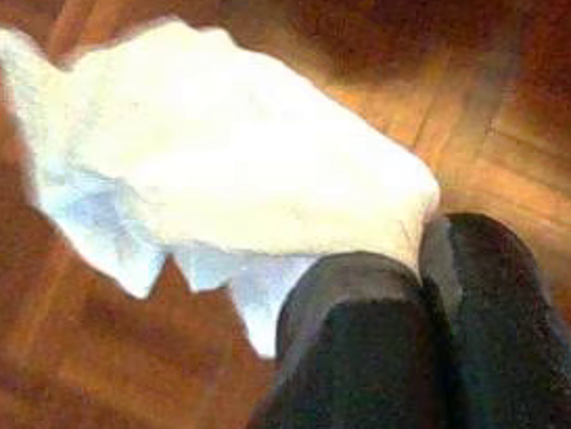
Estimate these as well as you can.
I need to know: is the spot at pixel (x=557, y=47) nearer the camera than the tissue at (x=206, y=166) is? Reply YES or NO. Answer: NO
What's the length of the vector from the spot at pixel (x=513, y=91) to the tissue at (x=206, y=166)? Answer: Around 601 millimetres
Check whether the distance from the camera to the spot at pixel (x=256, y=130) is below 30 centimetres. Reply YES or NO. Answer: YES
